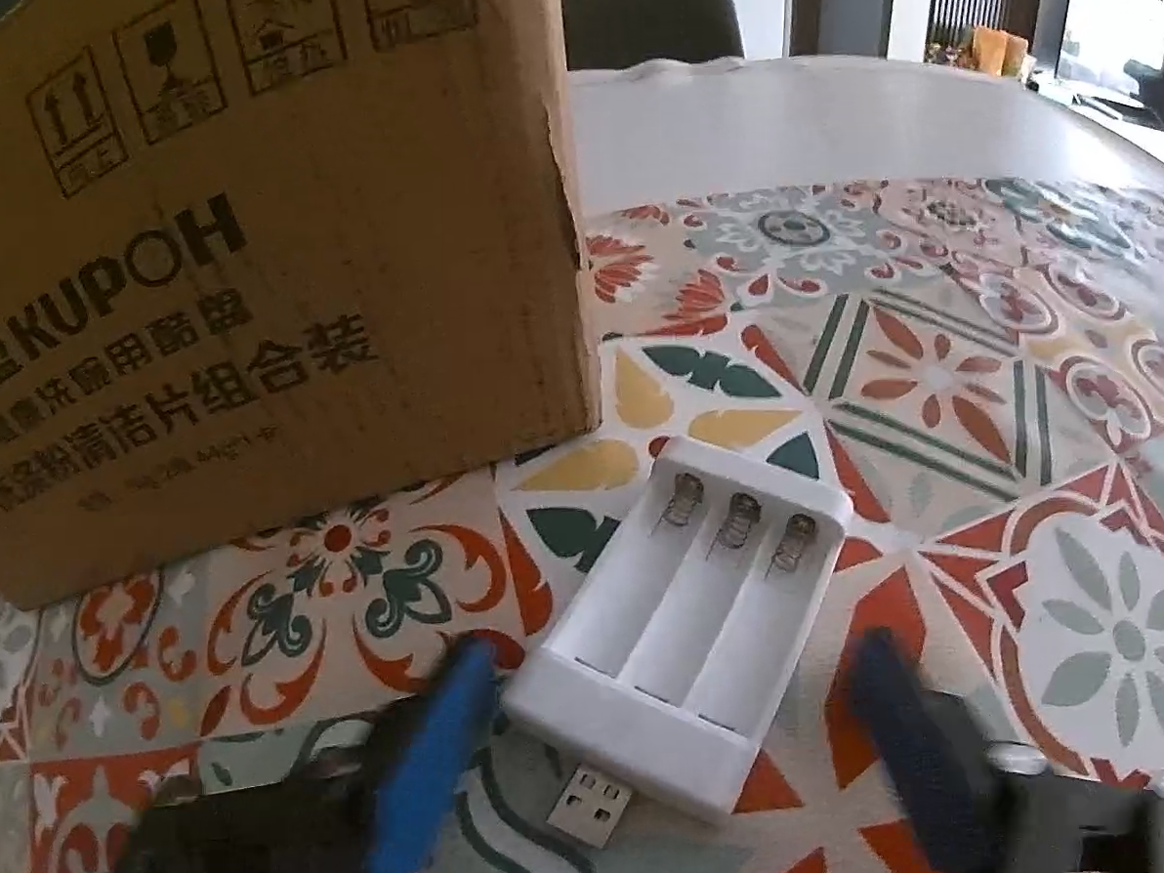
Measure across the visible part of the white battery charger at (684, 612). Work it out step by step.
True size: about 4.6 cm
Opposite edges: (590, 570), (796, 662)
Apparent size = sqrt((796 - 590)^2 + (662 - 570)^2) = 226 px
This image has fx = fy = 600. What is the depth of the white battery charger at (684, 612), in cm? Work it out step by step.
Depth = focal length * true size / apparent size = 600 * 4.6 / 226 = 12.2 cm
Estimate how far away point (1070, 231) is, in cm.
25.1
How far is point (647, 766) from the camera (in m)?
0.094
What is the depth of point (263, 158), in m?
0.072
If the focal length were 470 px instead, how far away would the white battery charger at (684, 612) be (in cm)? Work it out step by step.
Depth = focal length * true size / apparent size = 470 * 4.6 / 226 = 9.6 cm
